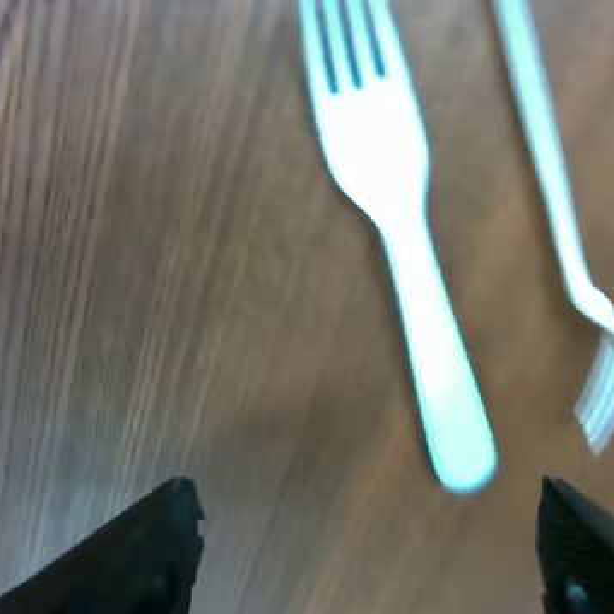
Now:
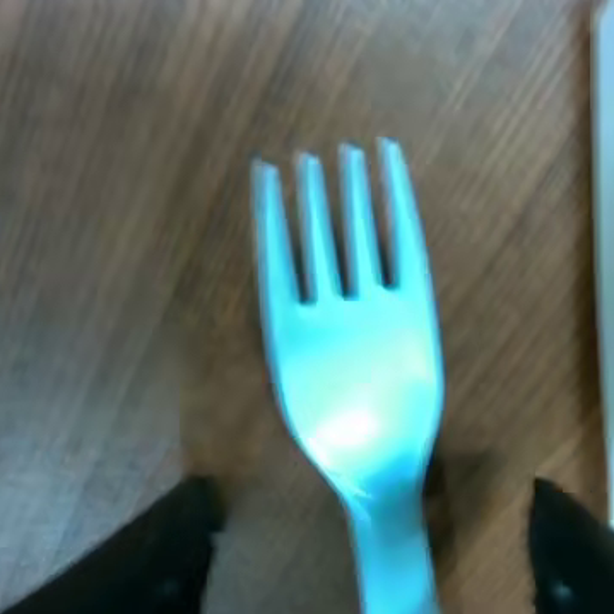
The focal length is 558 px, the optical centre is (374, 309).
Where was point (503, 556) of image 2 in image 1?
[490, 285]
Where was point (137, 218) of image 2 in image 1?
[230, 56]
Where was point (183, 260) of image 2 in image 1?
[259, 81]
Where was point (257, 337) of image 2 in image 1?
[307, 129]
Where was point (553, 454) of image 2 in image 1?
[508, 200]
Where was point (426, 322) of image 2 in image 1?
[406, 99]
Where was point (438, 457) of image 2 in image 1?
[432, 207]
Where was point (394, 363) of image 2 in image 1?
[391, 127]
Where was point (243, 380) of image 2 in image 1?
[303, 159]
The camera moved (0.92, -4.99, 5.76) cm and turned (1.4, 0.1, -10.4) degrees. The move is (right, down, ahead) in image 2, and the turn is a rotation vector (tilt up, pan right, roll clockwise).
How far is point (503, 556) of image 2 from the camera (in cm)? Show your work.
Match in image 1: (490, 285)
Lens distortion: small
Corrected for the turn = (490, 285) rotated by (-1.4, -0.1, 10.4) degrees = (490, 320)
Disparity in y = 320 - 556 = -236 px
Pixels from centre = 320 - 309 = 11 px
Depth = (focal length * move down - pixels from centre * move ahead) / disparity = (558 * (-4.99) - 11 * 5.76) / (-236) = (-2784.42 - 63.36) / (-236) = -2847.78 / (-236) = 12.1 cm
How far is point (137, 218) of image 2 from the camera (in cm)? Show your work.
Match in image 1: (230, 56)
Lens distortion: small
Corrected for the turn = (230, 56) rotated by (-1.4, -0.1, 10.4) degrees = (277, 51)
Disparity in y = 51 - 218 = -167 px
Pixels from centre = 51 - 309 = -258 px
Depth = (focal length * move down - pixels from centre * move ahead) / disparity = (558 * (-4.99) - (-258) * 5.76) / (-167) = (-2784.42 - (-1486.08)) / (-167) = -1298.34 / (-167) = 7.8 cm
